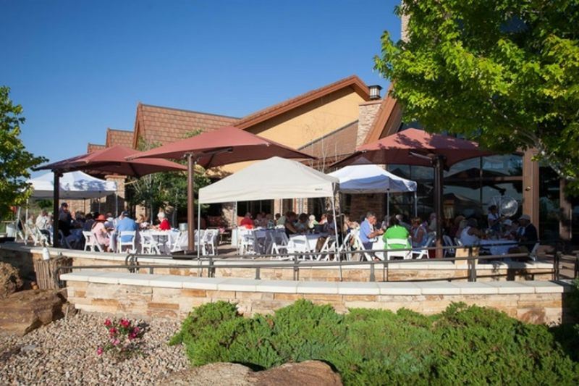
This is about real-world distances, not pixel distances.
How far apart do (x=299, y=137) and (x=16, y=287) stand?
53.2 ft

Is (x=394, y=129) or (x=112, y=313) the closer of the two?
(x=112, y=313)

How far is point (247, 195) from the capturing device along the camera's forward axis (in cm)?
859

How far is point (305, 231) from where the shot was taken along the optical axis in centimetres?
1133

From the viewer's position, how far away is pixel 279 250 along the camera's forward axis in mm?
10914

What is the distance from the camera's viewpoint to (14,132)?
390 inches

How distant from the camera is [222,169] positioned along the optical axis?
69.2 ft

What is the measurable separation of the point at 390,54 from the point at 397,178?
609cm

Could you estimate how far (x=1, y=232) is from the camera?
25422 millimetres

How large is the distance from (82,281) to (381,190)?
8.28m

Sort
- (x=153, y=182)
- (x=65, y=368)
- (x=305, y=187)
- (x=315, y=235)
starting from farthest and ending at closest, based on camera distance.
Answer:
(x=153, y=182), (x=315, y=235), (x=305, y=187), (x=65, y=368)

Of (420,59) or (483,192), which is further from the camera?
(483,192)

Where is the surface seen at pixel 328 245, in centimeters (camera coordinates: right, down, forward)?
(90, 119, 1067)

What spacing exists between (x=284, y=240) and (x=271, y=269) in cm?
275

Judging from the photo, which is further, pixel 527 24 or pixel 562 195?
pixel 562 195

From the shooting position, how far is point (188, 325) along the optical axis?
18.4ft

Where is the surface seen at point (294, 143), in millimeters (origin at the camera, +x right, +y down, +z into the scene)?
(260, -2389, 22406)

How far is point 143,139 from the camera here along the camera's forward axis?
21688 mm

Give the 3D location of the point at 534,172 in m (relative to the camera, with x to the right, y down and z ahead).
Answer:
(6.95, -0.57, 13.28)

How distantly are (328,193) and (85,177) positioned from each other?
39.0ft

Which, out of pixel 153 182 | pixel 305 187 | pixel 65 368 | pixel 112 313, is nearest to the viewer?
pixel 65 368

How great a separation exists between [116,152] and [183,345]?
723 cm

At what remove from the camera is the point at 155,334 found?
5.98 m
